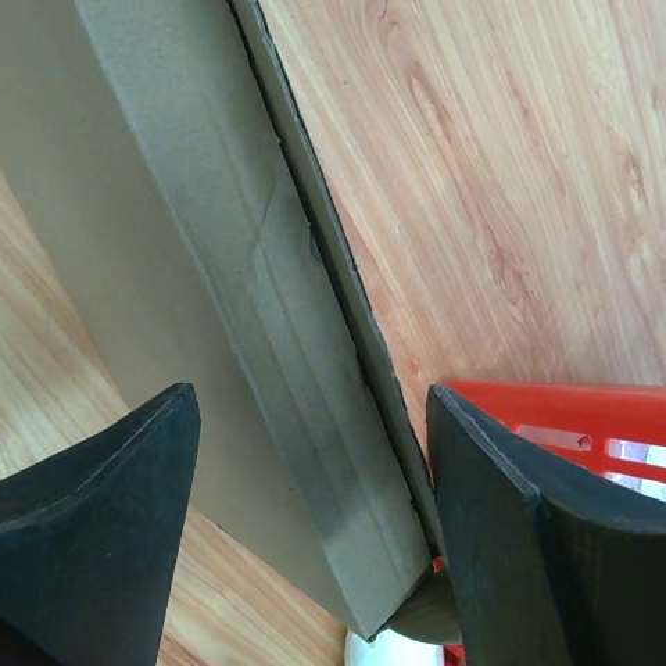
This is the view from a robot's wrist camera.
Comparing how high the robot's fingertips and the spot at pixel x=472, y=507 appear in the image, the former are higher.
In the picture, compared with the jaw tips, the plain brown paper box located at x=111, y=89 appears higher.
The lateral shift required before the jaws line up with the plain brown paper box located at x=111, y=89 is 34 mm to the left.
